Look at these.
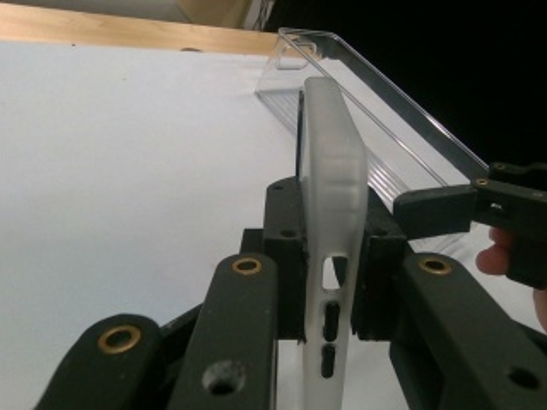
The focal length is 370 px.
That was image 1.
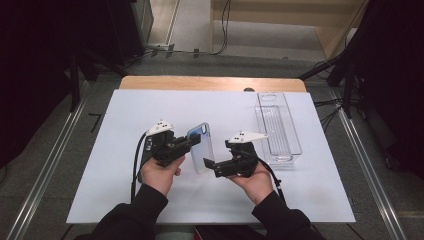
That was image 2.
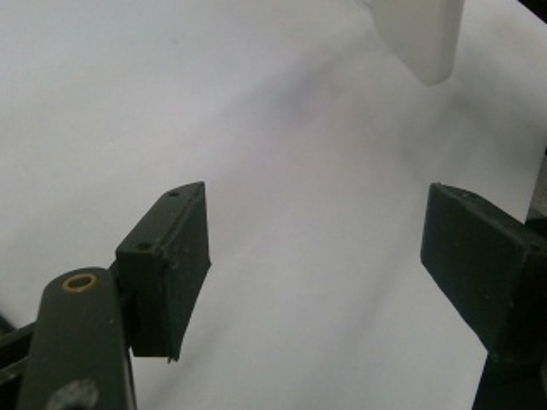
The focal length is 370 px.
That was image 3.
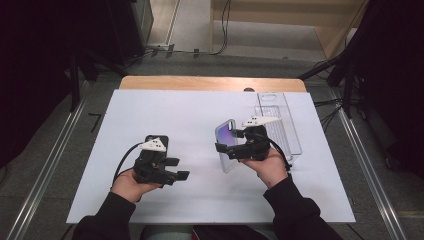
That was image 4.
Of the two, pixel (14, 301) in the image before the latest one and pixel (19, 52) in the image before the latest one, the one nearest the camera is pixel (14, 301) in the image before the latest one.
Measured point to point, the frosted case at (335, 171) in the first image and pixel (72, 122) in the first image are 0.256m apart.
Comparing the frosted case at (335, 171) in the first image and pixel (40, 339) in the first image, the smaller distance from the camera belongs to the frosted case at (335, 171) in the first image.
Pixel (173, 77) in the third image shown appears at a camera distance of 0.208m.
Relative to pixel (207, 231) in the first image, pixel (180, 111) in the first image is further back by 0.077m.
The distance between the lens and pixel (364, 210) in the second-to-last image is 0.213m.
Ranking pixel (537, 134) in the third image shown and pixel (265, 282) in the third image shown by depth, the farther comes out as pixel (537, 134) in the third image shown.
